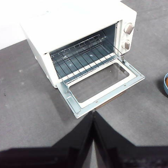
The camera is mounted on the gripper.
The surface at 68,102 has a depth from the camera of 536mm.
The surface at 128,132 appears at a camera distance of 503mm.
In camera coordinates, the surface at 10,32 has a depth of 767mm.
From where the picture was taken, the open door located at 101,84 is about 622mm away.
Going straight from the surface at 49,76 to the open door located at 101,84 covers 198mm.
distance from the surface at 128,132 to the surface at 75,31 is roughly 359mm
